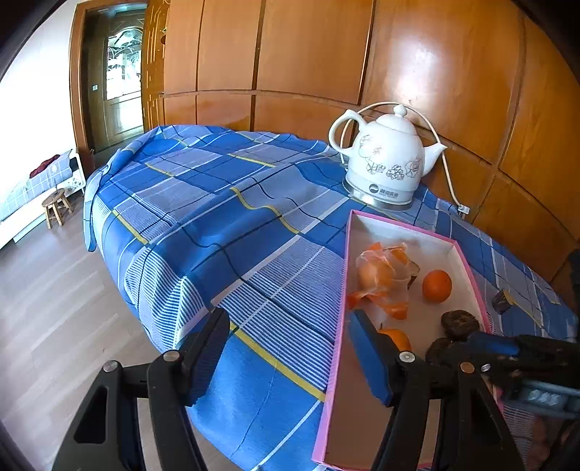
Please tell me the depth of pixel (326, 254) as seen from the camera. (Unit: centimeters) Approximately 27.3 centimeters.
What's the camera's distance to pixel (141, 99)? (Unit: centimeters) That's 165.5 centimeters.
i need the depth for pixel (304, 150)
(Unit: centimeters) About 57.9 centimeters from the camera.
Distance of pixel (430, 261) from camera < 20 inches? Yes
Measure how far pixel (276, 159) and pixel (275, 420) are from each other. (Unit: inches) About 20.3 inches, straight-line.
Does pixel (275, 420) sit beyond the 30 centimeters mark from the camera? No
